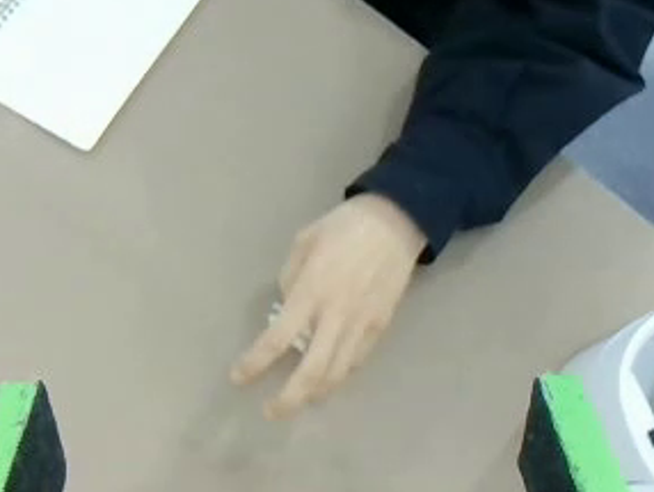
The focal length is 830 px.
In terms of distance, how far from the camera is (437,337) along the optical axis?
0.61 m

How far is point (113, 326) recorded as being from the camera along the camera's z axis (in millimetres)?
588

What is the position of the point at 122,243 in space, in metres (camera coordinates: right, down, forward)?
(-0.152, -0.001, 0.607)

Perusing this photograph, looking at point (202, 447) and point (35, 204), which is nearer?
point (202, 447)

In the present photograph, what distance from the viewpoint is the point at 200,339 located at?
1.939 feet

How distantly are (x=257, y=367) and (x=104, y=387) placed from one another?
13.0 centimetres

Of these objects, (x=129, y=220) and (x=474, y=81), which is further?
(x=129, y=220)

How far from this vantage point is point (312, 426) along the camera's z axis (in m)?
0.58

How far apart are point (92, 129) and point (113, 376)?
0.19 metres

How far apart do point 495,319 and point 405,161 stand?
0.476ft

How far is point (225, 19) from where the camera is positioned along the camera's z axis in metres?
0.67

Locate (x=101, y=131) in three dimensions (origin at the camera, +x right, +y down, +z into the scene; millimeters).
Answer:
(-176, -88, 631)

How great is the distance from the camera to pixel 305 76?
0.66m

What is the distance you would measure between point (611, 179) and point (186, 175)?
4.029 feet

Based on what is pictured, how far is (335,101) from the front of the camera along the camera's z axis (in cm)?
65.4

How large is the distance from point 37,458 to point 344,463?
1.538 ft

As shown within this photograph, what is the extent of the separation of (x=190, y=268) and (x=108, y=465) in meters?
0.15

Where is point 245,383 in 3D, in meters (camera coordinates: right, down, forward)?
(-0.058, 0.097, 0.584)

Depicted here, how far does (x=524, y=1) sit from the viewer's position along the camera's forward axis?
59.6 centimetres

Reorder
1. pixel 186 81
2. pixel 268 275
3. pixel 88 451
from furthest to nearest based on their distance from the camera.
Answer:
pixel 186 81, pixel 268 275, pixel 88 451

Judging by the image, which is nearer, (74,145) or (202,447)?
(202,447)

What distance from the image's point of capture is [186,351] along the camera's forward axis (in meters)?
0.59

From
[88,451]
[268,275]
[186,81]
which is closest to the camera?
[88,451]
